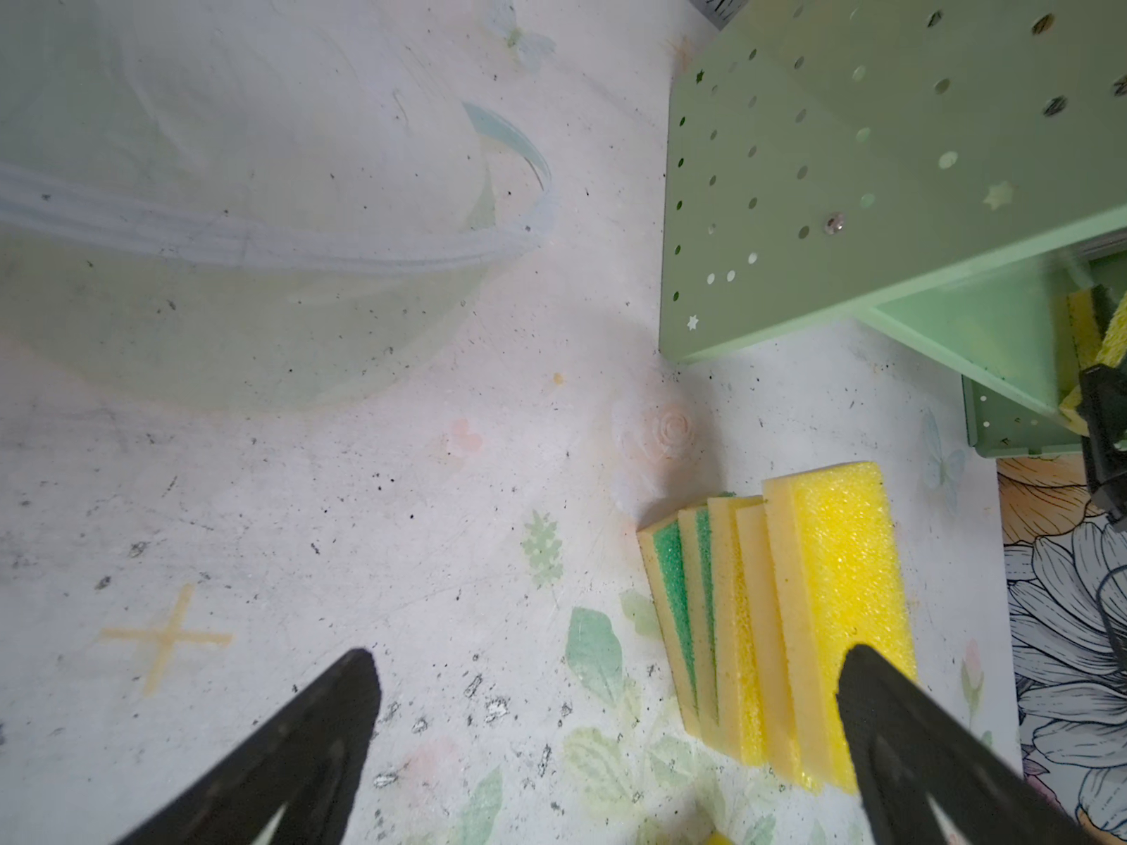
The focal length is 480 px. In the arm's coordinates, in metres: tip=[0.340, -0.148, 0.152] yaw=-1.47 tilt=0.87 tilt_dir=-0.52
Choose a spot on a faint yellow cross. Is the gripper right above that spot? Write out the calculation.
Faint yellow cross: at (166, 635)
Where the gripper would land: (423, 593)
Error right in the picture ≈ -0.082 m
Error up in the picture ≈ -0.006 m
Picture right, in the arm's axes = (cos(yaw), sin(yaw)) = (cos(-1.47), sin(-1.47)) = (0.101, -0.995)
Picture up, in the arm's axes = (-sin(yaw), cos(yaw)) = (0.995, 0.101)
Move = error right * picture right + error up * picture up = -0.082 * (0.101, -0.995) + (-0.006) * (0.995, 0.101) = (-0.014, 0.081) m
Target = tip + move = (0.340, -0.148) + (-0.014, 0.081) = (0.326, -0.067) m
Distance to move = sqrt((-0.014)^2 + 0.081^2) = 0.082 m
Lined up (within 0.02 m)? 0.082 >= 0.02, so no
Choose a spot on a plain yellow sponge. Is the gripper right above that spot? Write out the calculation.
Plain yellow sponge: at (753, 538)
Where the gripper would land: (423, 593)
Error right in the picture ≈ 0.130 m
Error up in the picture ≈ 0.019 m
Picture right, in the arm's axes = (cos(yaw), sin(yaw)) = (cos(-1.47), sin(-1.47)) = (0.101, -0.995)
Picture up, in the arm's axes = (-sin(yaw), cos(yaw)) = (0.995, 0.101)
Move = error right * picture right + error up * picture up = 0.130 * (0.101, -0.995) + 0.019 * (0.995, 0.101) = (0.032, -0.127) m
Target = tip + move = (0.340, -0.148) + (0.032, -0.127) = (0.372, -0.275) m
Distance to move = sqrt(0.032^2 + (-0.127)^2) = 0.131 m
Lined up (within 0.02 m)? 0.131 >= 0.02, so no
